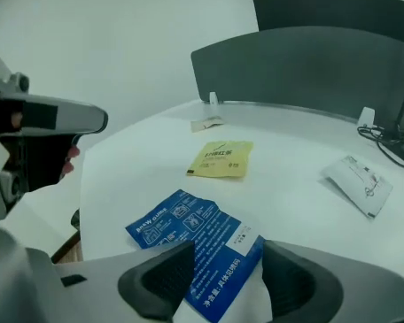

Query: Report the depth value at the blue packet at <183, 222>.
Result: 13.3 centimetres
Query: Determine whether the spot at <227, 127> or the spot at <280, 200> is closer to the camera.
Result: the spot at <280, 200>
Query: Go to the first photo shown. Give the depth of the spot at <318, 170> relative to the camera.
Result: 14.0 centimetres
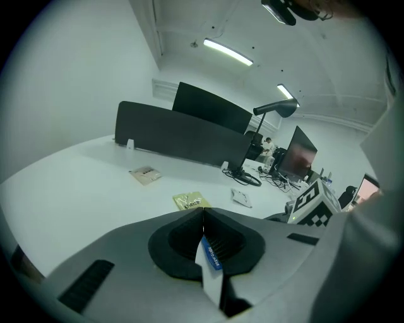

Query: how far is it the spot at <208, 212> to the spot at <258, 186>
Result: 55.5 centimetres
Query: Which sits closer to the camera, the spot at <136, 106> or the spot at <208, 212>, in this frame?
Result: the spot at <208, 212>
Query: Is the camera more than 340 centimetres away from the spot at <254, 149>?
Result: no
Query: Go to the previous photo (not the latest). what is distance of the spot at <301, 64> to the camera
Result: 27.3 centimetres
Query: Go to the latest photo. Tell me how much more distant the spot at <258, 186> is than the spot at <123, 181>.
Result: 28.7 centimetres
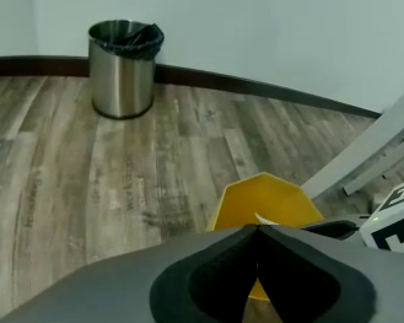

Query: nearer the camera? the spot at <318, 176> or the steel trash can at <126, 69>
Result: the spot at <318, 176>
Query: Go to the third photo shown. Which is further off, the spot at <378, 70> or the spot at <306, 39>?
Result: the spot at <378, 70>
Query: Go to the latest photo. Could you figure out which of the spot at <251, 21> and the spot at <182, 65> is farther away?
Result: the spot at <182, 65>
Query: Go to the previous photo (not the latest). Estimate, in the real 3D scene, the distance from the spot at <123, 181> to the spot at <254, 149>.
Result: 183.0 centimetres
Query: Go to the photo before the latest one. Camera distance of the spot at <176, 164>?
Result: 47.6 centimetres
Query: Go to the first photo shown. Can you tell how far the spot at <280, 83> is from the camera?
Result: 35.2 centimetres
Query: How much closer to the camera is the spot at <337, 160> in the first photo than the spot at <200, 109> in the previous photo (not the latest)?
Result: 46.4 centimetres
